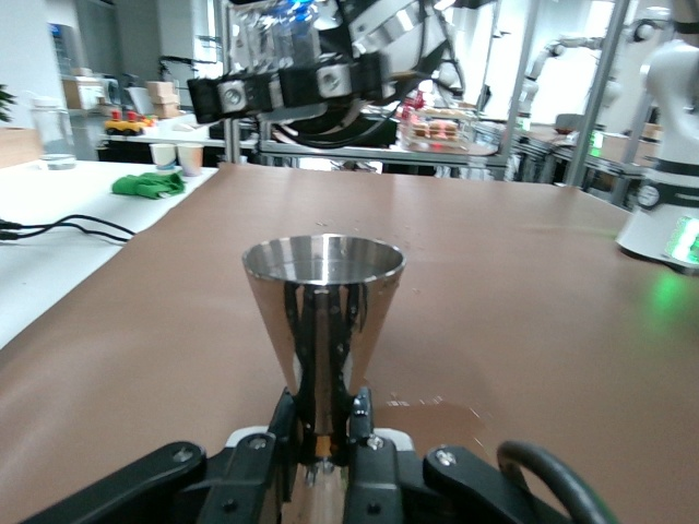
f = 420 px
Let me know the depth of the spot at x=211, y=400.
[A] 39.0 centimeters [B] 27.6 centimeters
A
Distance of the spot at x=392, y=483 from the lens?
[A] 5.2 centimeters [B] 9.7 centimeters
B
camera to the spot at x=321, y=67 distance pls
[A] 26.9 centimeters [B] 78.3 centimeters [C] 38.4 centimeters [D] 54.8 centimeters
A
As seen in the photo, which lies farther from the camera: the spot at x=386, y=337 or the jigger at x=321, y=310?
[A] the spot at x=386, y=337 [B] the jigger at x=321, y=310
A
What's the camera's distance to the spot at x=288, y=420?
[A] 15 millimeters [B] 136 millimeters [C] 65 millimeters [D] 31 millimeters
B
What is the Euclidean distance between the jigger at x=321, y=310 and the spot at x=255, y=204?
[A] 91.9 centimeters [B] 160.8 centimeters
A
